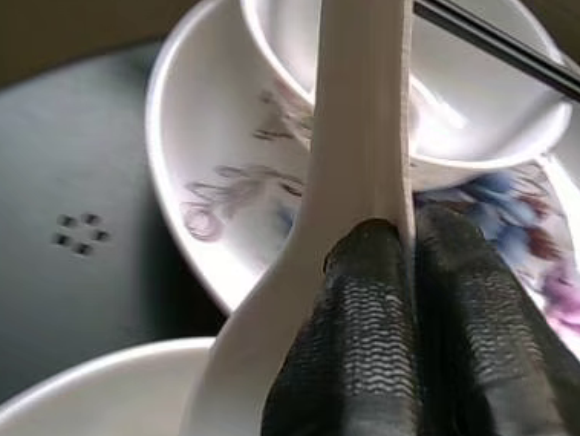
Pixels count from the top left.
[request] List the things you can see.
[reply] I can see white bowls, a floral pattern, a pale spoon-like utensil, a thin dark rod, a dark surface and my gripper's fingers.
[request] Is the spot at pixel (x=215, y=412) less than 200 mm from the camera?
[reply] Yes.
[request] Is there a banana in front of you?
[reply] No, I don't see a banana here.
[request] Determine whether the spot at pixel (x=77, y=328) or the small bowl at (x=472, y=117) is closer to the camera.
[reply] It looks like the spot at pixel (x=77, y=328) is nearer.
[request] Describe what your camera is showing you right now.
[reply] My dark, textured gripper fingers are around a pale utensil that looks like a spoon. Behind it are white bowls, with floral decoration in view, and a dark surface with a small ring of holes or dots lies to the left.
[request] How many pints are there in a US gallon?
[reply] There are eight pints in a US gallon.
[request] What is the Euclidean distance between the small bowl at (x=472, y=117) and the spot at pixel (x=65, y=68)?
[reply] They're about 163 mm apart.
